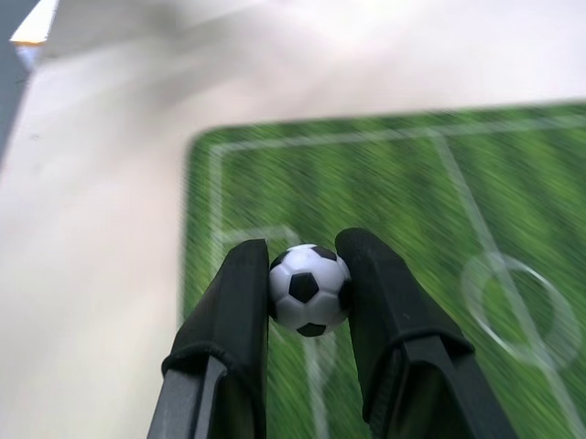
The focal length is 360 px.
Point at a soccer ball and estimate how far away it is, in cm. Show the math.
Pixel: (306, 289)
Edges: (309, 244), (309, 337)
Size in the image = 337 - 244 = 93 px
Real size ≈ 2.2 cm
Depth = focal length × real size / size in the image = 360 × 2.2 / 93 = 8.5 cm
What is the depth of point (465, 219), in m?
0.152
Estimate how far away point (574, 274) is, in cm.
13.7
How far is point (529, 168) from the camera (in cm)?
16.7
